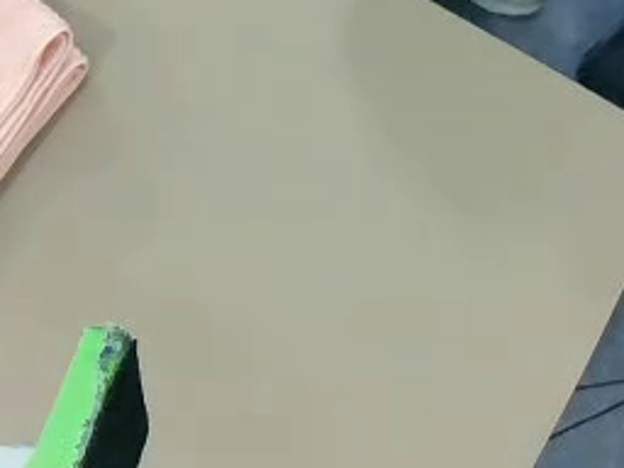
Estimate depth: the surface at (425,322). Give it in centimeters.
around 72.6 cm
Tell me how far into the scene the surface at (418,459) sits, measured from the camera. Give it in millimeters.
around 704 mm
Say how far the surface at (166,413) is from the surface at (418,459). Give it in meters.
around 0.207 m
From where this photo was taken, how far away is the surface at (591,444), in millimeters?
around 1578 mm
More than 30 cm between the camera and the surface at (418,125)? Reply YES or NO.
YES
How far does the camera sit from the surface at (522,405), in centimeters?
around 71.4 cm
